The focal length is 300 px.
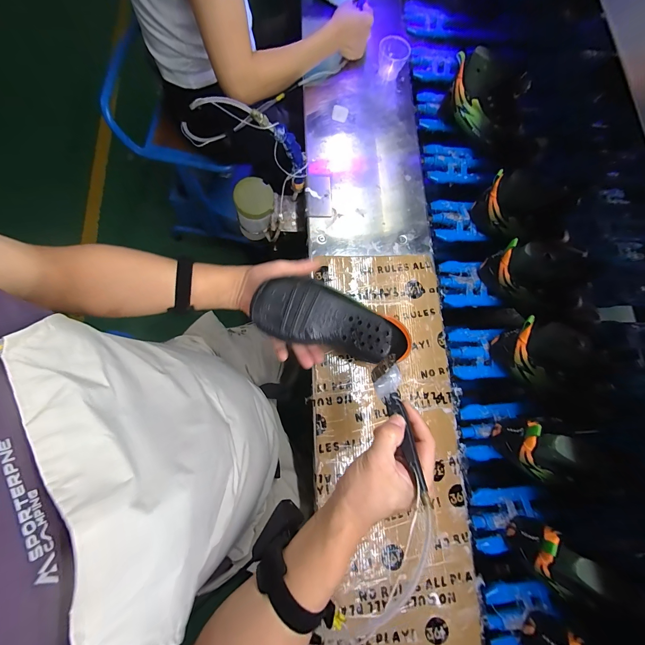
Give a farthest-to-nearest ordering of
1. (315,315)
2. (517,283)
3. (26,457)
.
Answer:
(517,283) > (315,315) > (26,457)

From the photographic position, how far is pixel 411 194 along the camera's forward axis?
614 millimetres

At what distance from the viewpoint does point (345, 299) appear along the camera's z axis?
1.539 ft

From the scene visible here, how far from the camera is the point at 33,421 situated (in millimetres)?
177

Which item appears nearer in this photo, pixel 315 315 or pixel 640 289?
pixel 315 315

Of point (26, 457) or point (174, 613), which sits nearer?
point (26, 457)

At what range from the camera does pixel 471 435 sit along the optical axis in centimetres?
55.0

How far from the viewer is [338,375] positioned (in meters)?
0.51

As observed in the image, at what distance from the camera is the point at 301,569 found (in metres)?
0.29

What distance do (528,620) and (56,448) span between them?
2.363 feet

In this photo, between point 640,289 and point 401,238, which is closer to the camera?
point 401,238

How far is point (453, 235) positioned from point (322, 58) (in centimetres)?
45.2

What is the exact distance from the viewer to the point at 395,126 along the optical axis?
0.64m

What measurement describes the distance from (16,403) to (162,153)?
90.7 cm

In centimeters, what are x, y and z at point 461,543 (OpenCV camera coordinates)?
(21.7, 34.6, 47.7)

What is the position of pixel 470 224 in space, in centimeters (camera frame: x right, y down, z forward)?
(31.8, -21.1, 65.3)

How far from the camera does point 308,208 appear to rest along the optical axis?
57.4 cm

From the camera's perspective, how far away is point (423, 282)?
0.56m

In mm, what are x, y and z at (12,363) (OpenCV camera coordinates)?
(-193, 25, 183)

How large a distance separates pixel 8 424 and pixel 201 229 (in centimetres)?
124.9

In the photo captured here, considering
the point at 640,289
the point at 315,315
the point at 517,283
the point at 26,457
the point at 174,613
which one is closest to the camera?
the point at 26,457

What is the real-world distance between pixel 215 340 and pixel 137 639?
0.45 m

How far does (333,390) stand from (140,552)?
34.7 centimetres
